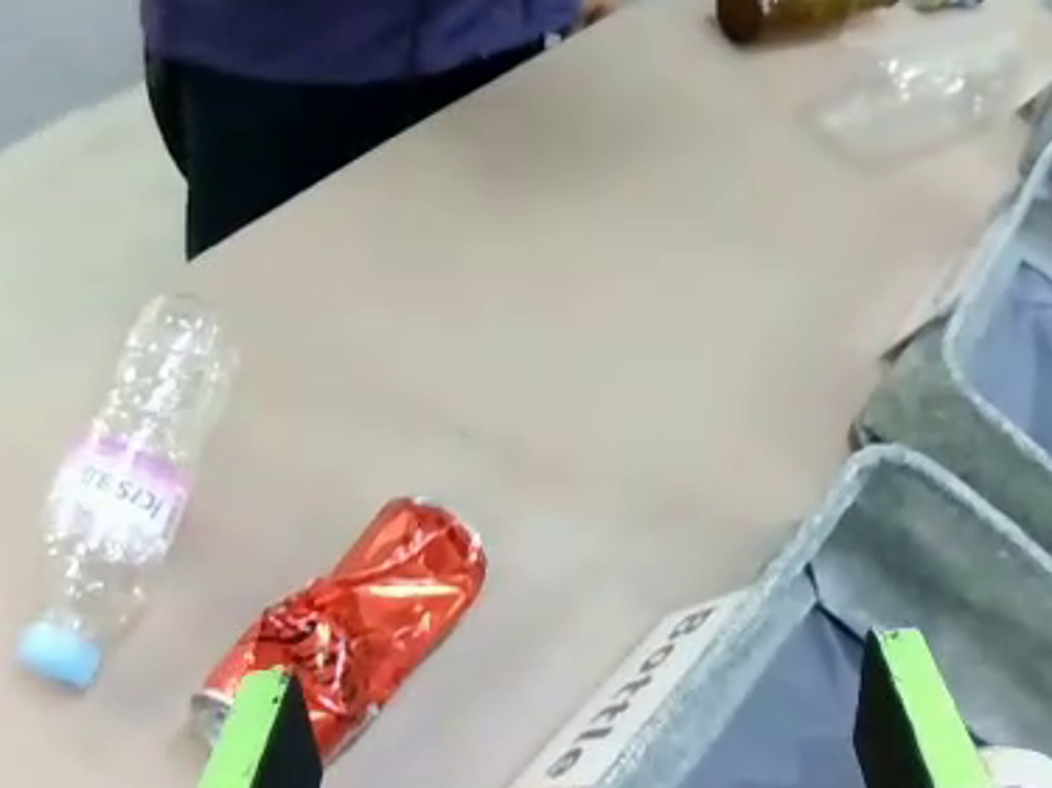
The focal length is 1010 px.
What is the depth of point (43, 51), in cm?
204.5
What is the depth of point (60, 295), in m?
1.635
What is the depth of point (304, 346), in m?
0.503
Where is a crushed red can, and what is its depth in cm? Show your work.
Location: (366, 621)
Endpoints: (295, 591), (399, 685)
Size in pixels = sqrt((399 - 295)^2 + (685 - 591)^2) = 140 px
True size ≈ 5.6 cm
Depth = focal length * true size / size in pixels = 1010 * 5.6 / 140 = 40.4 cm
